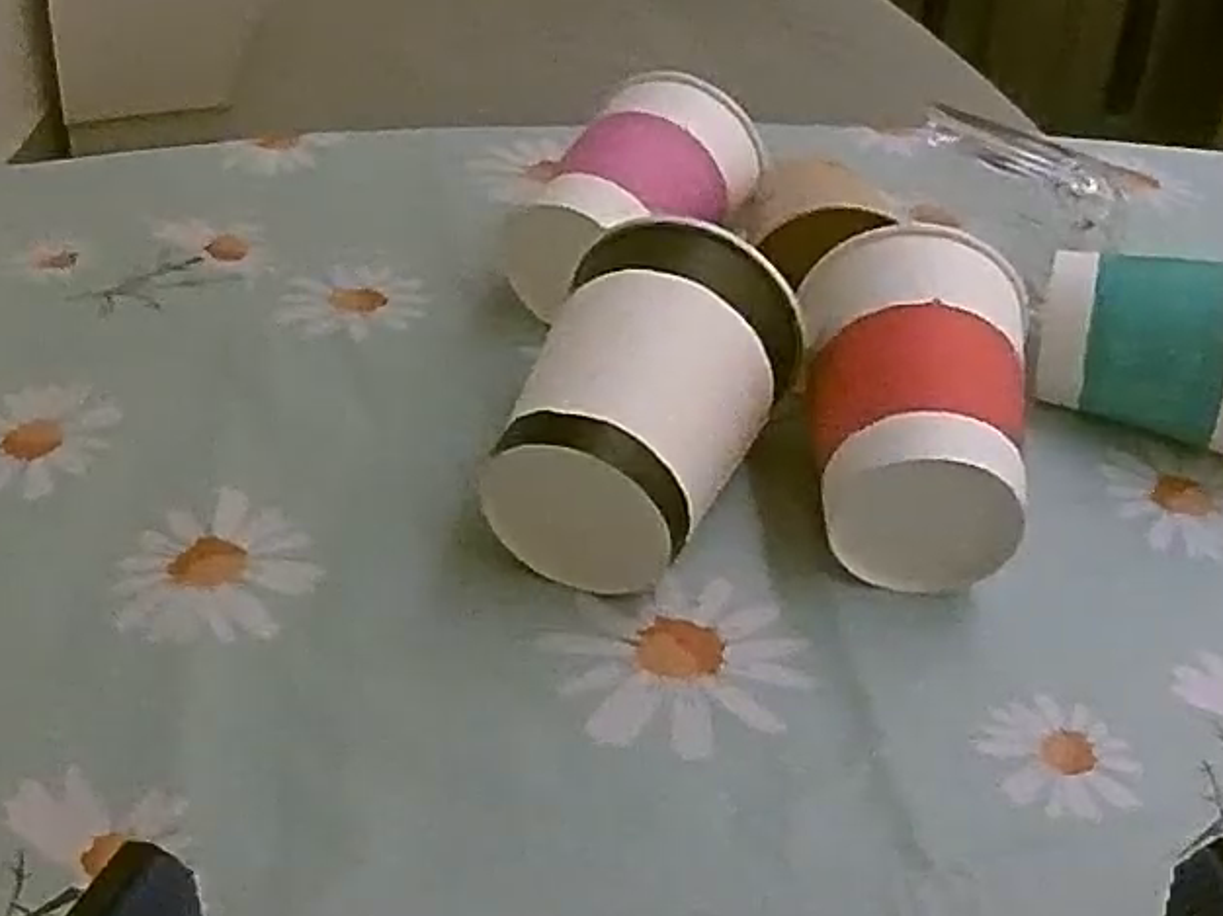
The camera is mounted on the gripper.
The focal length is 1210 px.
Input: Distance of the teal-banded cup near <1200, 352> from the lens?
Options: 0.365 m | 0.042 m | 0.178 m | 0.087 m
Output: 0.365 m
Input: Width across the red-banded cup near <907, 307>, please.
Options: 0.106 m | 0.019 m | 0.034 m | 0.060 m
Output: 0.060 m
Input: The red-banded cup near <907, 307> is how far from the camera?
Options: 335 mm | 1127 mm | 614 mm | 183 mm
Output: 335 mm
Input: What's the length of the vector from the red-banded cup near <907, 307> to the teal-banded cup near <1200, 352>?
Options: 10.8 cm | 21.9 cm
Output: 10.8 cm
